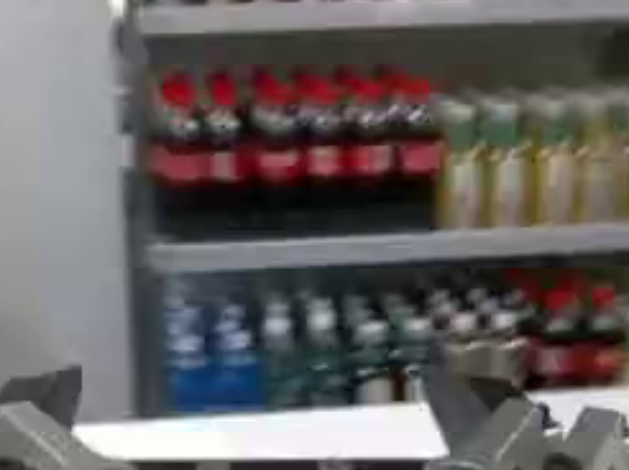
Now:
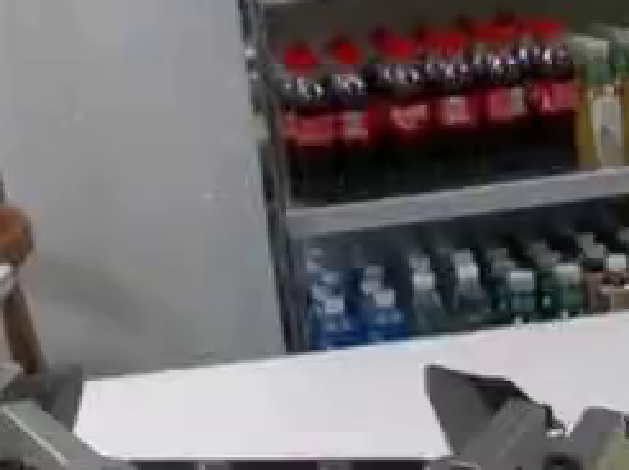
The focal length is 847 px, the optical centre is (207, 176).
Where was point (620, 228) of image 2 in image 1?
[470, 288]
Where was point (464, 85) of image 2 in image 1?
[335, 136]
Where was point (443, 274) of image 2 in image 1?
[300, 320]
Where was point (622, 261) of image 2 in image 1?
[469, 320]
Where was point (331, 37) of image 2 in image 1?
[208, 74]
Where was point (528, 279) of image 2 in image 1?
[379, 331]
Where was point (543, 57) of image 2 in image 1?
[412, 116]
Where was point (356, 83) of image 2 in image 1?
[230, 122]
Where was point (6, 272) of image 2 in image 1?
out of view
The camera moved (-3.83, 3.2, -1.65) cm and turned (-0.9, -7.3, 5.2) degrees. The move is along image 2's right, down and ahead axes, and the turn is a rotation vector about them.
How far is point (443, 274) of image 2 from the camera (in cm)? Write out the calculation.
In image 1: (300, 320)
Lens distortion: small
Without the rotation = (300, 320) rotated by (0.9, 7.3, -5.2) degrees = (423, 295)
Shift in y = 295 - 274 = 21 px
Pixels from centre = 295 - 176 = 119 px
Depth = (focal length * move down - pixels from centre * move ahead) / shift = (847 * 3.2 - 119 * (-1.65)) / 21 = (2710.4 - (-196.35)) / 21 = 2906.75 / 21 = 138.4 cm
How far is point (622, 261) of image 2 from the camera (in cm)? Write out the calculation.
In image 1: (469, 320)
Lens distortion: small
Without the rotation = (469, 320) rotated by (0.9, 7.3, -5.2) degrees = (604, 283)
Shift in y = 283 - 261 = 22 px
Pixels from centre = 283 - 176 = 107 px
Depth = (focal length * move down - pixels from centre * move ahead) / shift = (847 * 3.2 - 107 * (-1.65)) / 22 = (2710.4 - (-176.55)) / 22 = 2886.95 / 22 = 131.2 cm
